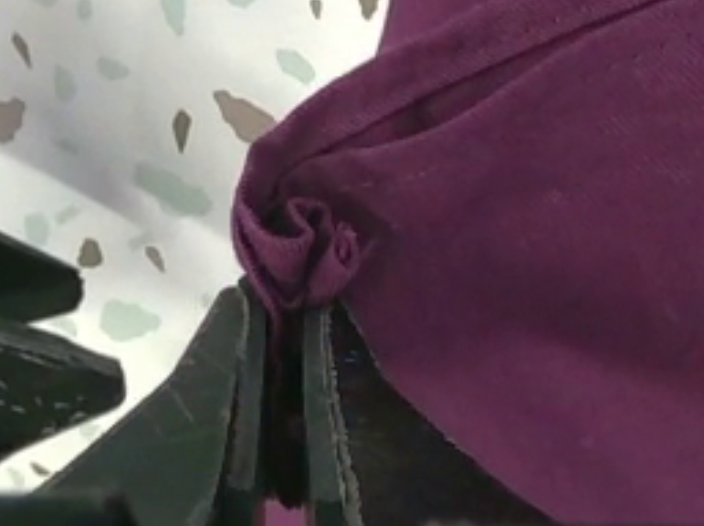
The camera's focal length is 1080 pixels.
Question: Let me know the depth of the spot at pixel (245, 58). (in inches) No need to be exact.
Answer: 11in

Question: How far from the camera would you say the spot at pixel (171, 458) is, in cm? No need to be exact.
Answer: 9cm

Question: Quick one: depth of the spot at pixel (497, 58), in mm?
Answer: 190mm

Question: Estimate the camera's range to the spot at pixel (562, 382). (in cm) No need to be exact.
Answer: 23cm

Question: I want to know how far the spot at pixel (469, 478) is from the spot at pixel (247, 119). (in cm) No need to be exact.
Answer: 20cm

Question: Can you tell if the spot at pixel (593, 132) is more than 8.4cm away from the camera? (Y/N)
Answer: Y

